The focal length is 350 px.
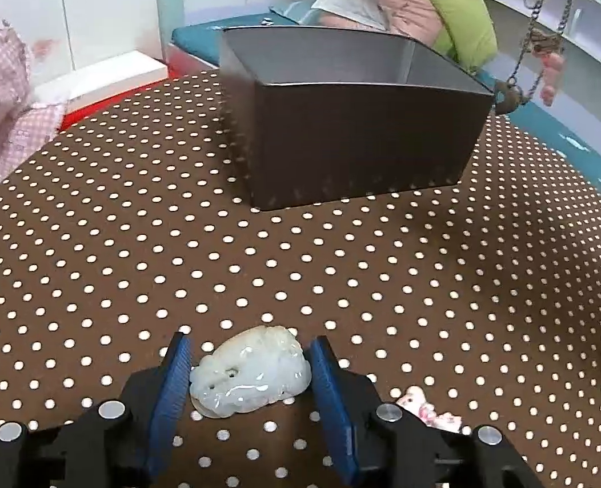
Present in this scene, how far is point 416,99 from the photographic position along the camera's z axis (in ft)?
0.499

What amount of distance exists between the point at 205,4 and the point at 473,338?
1.564 meters

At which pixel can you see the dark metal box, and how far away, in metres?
[356, 141], 0.161 metres

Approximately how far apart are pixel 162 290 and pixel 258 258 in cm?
4.5

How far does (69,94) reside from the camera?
2.876 ft

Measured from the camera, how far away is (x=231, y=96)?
0.587ft

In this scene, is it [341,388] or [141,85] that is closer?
[341,388]

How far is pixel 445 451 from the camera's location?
6.5cm

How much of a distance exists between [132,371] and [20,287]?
7.5 centimetres

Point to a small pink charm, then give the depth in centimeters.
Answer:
(427, 408), 11.6 centimeters

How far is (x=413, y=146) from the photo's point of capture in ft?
0.581

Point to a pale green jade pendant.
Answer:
[249, 378]

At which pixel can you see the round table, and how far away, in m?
(477, 302), 0.157 m

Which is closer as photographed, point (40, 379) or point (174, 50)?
point (40, 379)

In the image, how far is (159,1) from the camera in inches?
41.77

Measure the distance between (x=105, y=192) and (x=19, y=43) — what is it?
987 millimetres

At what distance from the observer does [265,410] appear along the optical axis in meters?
0.113

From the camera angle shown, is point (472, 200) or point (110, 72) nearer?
point (472, 200)

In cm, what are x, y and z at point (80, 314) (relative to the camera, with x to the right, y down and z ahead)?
(-9.1, 2.9, 12.4)

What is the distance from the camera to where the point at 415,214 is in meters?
0.192

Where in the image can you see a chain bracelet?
(547, 42)

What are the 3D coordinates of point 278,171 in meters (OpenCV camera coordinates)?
(-0.010, -0.033, 0.160)
